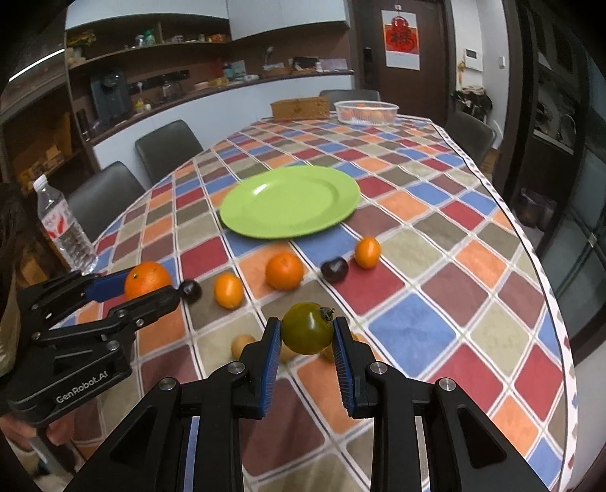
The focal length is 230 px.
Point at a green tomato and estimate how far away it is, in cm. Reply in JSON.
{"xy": [307, 328], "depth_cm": 10.7}
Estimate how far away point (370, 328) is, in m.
0.205
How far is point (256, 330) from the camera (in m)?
0.216
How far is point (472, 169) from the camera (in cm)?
44.6
